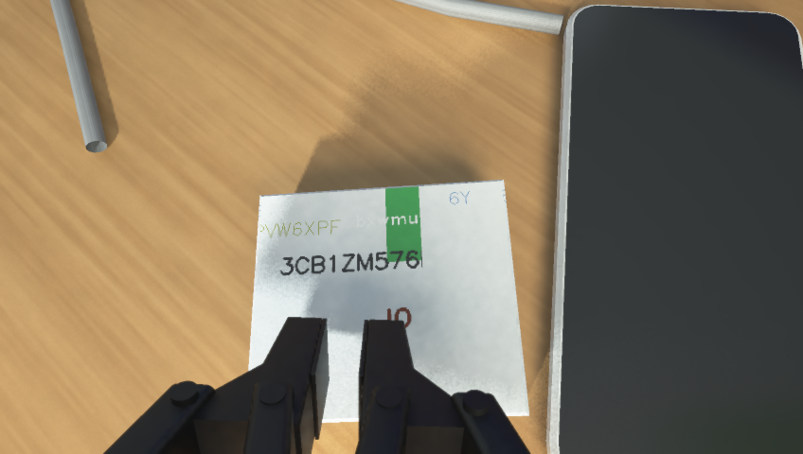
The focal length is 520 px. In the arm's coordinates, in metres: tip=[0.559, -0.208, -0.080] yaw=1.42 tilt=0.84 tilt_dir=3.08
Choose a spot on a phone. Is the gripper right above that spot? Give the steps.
Phone: at (678, 235)
Where the gripper would land if lowered straight down: (357, 357)
Error right in the image ≈ 0.088 m
Error up in the image ≈ 0.037 m
Image right, in the arm's axes = (cos(yaw), sin(yaw)) = (cos(1.42), sin(1.42)) = (0.150, 0.989)
Image up, in the arm's axes = (-sin(yaw), cos(yaw)) = (-0.989, 0.150)
Move = error right · image right + error up · image up = 0.088 · (0.150, 0.989) + 0.037 · (-0.989, 0.150) = (-0.023, 0.093) m
Target = tip + move = (0.559, -0.208) + (-0.023, 0.093) = (0.536, -0.115) m
Distance to move = √((-0.023)² + 0.093²) = 0.096 m
Lined up (within 0.02 m)? 0.096 ≥ 0.02, so no
